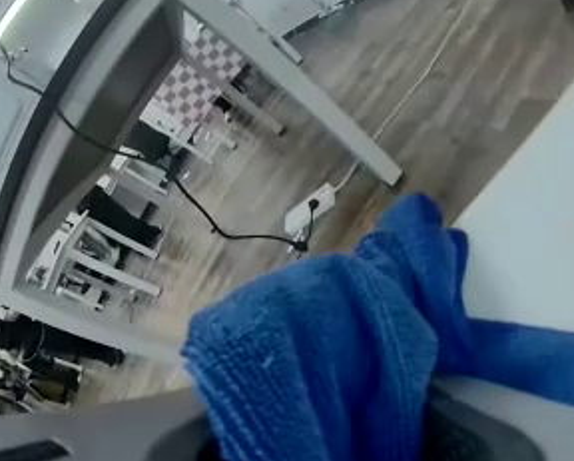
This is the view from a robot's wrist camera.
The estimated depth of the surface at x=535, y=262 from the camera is 8 cm.
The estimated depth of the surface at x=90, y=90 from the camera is 47 cm.
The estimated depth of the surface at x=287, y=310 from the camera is 7 cm.
